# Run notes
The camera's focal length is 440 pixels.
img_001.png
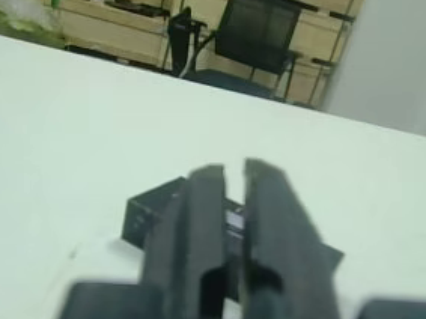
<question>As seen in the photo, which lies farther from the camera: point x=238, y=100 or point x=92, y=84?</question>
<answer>point x=238, y=100</answer>
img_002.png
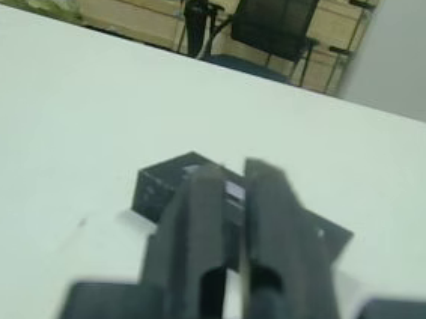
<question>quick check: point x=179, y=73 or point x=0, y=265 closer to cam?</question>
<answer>point x=0, y=265</answer>
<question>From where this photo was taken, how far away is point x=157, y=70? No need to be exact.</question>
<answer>2ft</answer>
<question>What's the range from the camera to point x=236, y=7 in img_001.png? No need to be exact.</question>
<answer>8ft</answer>
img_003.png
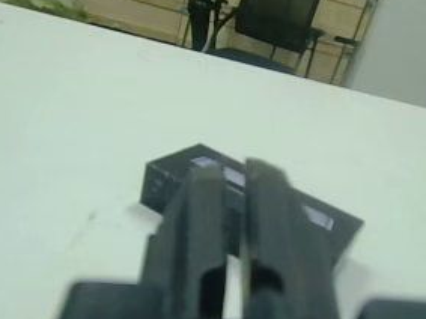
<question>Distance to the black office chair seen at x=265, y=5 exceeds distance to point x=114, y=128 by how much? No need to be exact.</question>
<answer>6ft</answer>
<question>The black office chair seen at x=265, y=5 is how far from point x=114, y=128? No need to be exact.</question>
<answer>7ft</answer>
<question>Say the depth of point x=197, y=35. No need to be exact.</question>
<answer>7ft</answer>
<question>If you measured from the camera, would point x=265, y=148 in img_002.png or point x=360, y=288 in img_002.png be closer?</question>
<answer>point x=360, y=288 in img_002.png</answer>
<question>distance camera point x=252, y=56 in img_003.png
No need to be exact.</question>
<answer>8ft</answer>
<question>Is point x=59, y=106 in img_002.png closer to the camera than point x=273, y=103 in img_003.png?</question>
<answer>yep</answer>
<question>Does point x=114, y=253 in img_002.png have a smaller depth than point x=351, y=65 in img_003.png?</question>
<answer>yep</answer>
